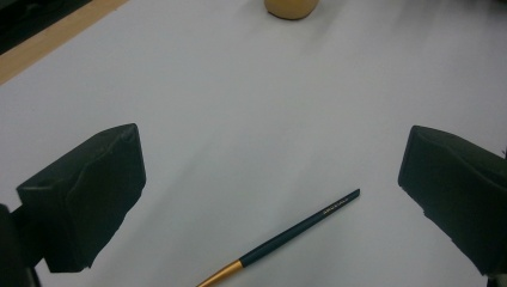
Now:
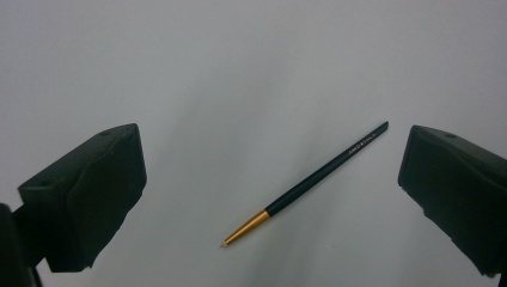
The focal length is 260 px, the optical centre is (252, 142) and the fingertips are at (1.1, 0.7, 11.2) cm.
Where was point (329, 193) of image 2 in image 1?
[304, 249]
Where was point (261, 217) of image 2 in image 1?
[234, 266]
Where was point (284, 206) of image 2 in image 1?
[259, 257]
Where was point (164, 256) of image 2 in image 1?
out of view
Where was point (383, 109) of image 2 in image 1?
[356, 177]
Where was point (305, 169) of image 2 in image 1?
[282, 224]
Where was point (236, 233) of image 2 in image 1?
[207, 280]
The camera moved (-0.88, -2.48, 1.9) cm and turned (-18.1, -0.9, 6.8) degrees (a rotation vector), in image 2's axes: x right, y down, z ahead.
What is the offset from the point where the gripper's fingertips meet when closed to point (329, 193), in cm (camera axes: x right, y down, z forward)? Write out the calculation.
Same point in image 1: (304, 249)
Lens distortion: small
With the camera's turn undone = (304, 249) rotated by (18.1, 0.9, -6.8) degrees = (311, 155)
Shift in y = 155 - 193 = -38 px
Pixels from centre = 155 - 142 = 13 px
Depth = (focal length * move down - pixels from centre * move ahead) / shift = (260 * (-2.48) - 13 * 1.9) / (-38) = (-644.8 - 24.7) / (-38) = -669.5 / (-38) = 17.6 cm
Right of the camera = (x - centre x) * depth / focal length = (329 - 252) * 17.6 / 260 = 5.2 cm
Down from the camera = (y - centre y) * depth / focal length = (193 - 142) * 17.6 / 260 = 3.5 cm
From the fingertips = (right, down, depth) - fingertips = (5.2, 3.5, 17.6) - (1.1, 0.7, 11.2) = (4.1, 2.8, 6.4) cm
Between the fingers? no
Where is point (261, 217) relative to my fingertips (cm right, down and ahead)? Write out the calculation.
Same point in image 1: (234, 266)
Lens distortion: small
With the camera's turn undone = (234, 266) rotated by (18.1, 0.9, -6.8) degrees = (248, 177)
Shift in y = 177 - 217 = -40 px
Pixels from centre = 177 - 142 = 35 px
Depth = (focal length * move down - pixels from centre * move ahead) / shift = (260 * (-2.48) - 35 * 1.9) / (-40) = (-644.8 - 66.5) / (-40) = -711.3 / (-40) = 17.8 cm
Right of the camera = (x - centre x) * depth / focal length = (261 - 252) * 17.8 / 260 = 0.6 cm
Down from the camera = (y - centre y) * depth / focal length = (217 - 142) * 17.8 / 260 = 5.1 cm
From the fingertips = (right, down, depth) - fingertips = (0.6, 5.1, 17.8) - (1.1, 0.7, 11.2) = (-0.5, 4.4, 6.6) cm
Between the fingers? no
